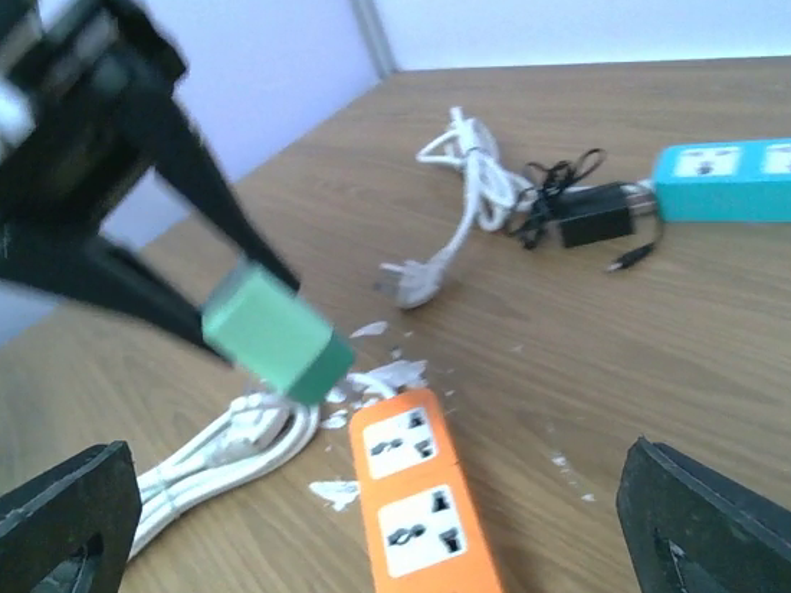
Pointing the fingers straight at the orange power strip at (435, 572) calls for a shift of 2.3 centimeters right and 13.2 centimeters down.
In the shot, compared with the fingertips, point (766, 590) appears lower.
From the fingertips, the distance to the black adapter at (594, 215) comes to 32.9 centimeters.
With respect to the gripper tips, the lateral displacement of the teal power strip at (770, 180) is 23.4 centimeters right.
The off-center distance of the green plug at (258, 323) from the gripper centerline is 3.7 centimeters left.
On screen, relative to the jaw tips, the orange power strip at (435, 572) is lower.
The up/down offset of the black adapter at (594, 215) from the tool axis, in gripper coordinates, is 5.5 centimeters down.
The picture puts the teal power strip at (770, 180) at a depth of 33.3 centimeters.
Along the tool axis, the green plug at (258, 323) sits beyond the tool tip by 7.7 centimeters.
